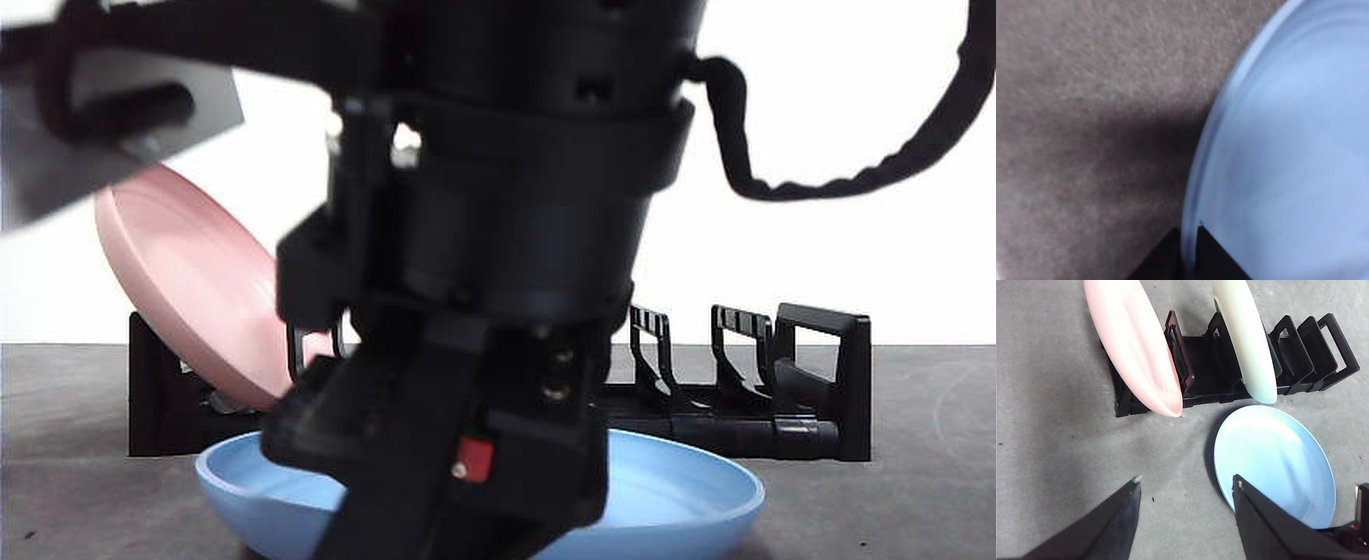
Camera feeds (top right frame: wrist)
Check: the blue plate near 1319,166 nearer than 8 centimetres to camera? nope
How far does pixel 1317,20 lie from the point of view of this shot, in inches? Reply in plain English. Pixel 1317,20 sits 5.3 inches from the camera.
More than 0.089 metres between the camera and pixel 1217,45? yep
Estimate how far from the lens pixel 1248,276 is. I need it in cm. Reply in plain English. Seen from the camera, pixel 1248,276 lies at a depth of 8.6 centimetres.
